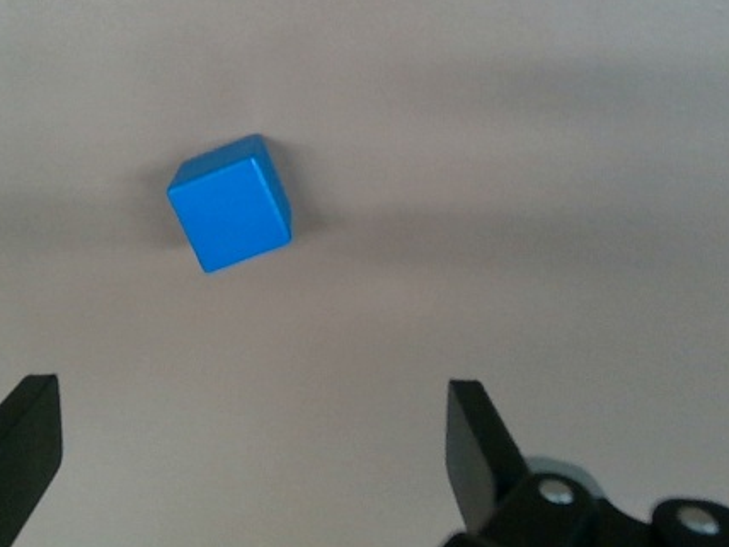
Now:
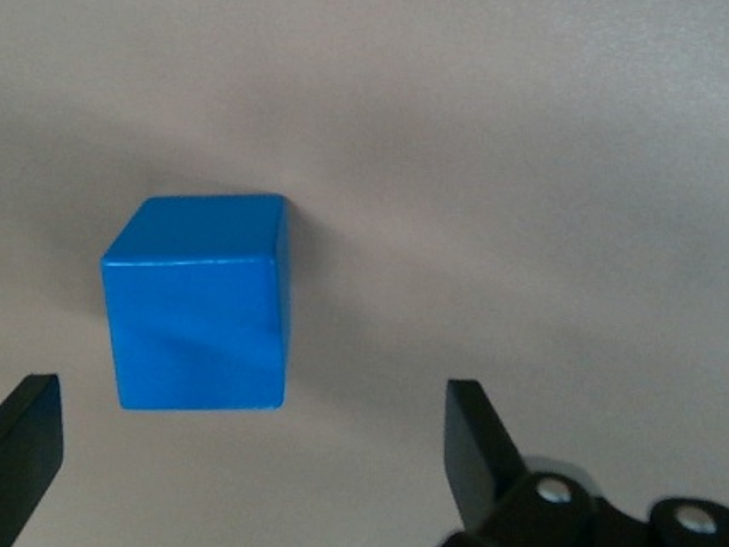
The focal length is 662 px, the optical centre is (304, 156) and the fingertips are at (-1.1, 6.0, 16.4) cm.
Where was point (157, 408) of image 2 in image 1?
[224, 266]
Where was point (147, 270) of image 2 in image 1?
[195, 186]
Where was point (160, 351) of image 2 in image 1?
[218, 232]
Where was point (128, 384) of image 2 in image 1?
[205, 256]
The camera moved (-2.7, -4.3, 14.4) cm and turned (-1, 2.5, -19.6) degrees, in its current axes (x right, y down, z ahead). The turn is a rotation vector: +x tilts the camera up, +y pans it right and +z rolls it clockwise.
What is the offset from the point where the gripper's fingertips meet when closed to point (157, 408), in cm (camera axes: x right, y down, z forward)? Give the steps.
In image 1: (224, 266)
Lens distortion: small
Without the rotation = (224, 266) rotated by (1, -2.5, 19.6) degrees = (165, 217)
Disparity in y = 217 - 408 = -191 px
Pixels from centre = 217 - 156 = 61 px
Depth = (focal length × move down - pixels from centre × move ahead) / disparity = (662 × (-4.3) - 61 × 14.4) / (-191) = (-2846.6 - 878.4) / (-191) = -3725 / (-191) = 19.5 cm
Right of the camera = (x - centre x) × depth / focal length = (157 - 304) × 19.5 / 662 = -4.3 cm
Down from the camera = (y - centre y) × depth / focal length = (408 - 156) × 19.5 / 662 = 7.4 cm
From the fingertips = (right, down, depth) - fingertips = (-4.3, 7.4, 19.5) - (-1.1, 6.0, 16.4) = (-3.2, 1.4, 3.1) cm
Would the fingertips close on that exact spot? no
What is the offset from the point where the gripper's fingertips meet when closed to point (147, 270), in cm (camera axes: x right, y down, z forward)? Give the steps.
In image 1: (195, 186)
Lens distortion: small
Without the rotation = (195, 186) rotated by (1, -2.5, 19.6) degrees = (164, 131)
Disparity in y = 131 - 270 = -139 px
Pixels from centre = 131 - 156 = -25 px
Depth = (focal length × move down - pixels from centre × move ahead) / disparity = (662 × (-4.3) - (-25) × 14.4) / (-139) = (-2846.6 - (-360)) / (-139) = -2486.6 / (-139) = 17.9 cm
Right of the camera = (x - centre x) × depth / focal length = (147 - 304) × 17.9 / 662 = -4.2 cm
Down from the camera = (y - centre y) × depth / focal length = (270 - 156) × 17.9 / 662 = 3.1 cm
From the fingertips = (right, down, depth) - fingertips = (-4.2, 3.1, 17.9) - (-1.1, 6.0, 16.4) = (-3.1, -2.9, 1.5) cm
Would the fingertips close on that exact spot? no
